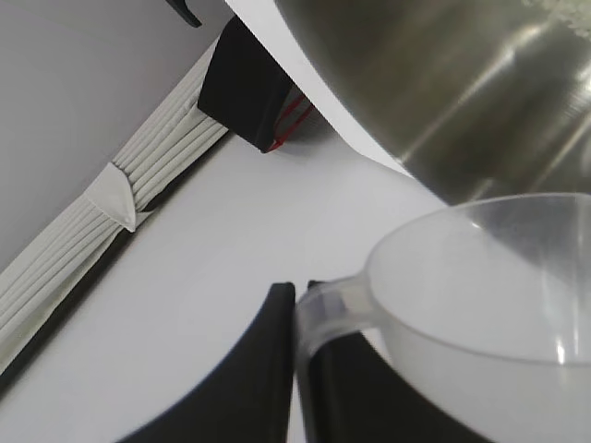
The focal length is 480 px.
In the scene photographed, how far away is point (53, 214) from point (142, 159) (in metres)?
0.24

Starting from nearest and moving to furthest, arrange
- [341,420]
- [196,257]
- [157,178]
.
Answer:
[341,420]
[196,257]
[157,178]

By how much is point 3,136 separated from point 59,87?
0.408ft

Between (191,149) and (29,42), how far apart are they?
302 mm

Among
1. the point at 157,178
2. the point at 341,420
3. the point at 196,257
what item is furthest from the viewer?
the point at 157,178

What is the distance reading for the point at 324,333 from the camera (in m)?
0.10

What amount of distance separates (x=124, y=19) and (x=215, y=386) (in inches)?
34.88

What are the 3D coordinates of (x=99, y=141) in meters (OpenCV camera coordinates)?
(-0.388, -0.131, 0.911)

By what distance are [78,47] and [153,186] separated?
0.875 feet

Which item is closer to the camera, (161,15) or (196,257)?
(196,257)

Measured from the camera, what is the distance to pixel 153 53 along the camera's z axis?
2.902 ft

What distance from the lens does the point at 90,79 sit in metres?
0.85

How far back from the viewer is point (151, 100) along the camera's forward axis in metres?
0.93

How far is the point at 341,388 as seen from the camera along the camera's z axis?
76 mm

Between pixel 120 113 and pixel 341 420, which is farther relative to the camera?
pixel 120 113

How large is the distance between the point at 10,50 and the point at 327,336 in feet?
2.83

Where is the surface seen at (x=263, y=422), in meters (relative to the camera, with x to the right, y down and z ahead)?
(-0.005, 0.029, 0.065)

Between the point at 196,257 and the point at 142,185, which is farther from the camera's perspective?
the point at 142,185

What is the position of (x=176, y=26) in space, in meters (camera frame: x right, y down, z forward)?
(-0.233, -0.338, 0.881)

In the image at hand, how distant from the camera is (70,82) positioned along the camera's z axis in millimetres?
835

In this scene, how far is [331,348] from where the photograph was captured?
8.9cm

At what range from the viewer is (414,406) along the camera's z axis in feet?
0.23

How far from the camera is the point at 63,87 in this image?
832mm
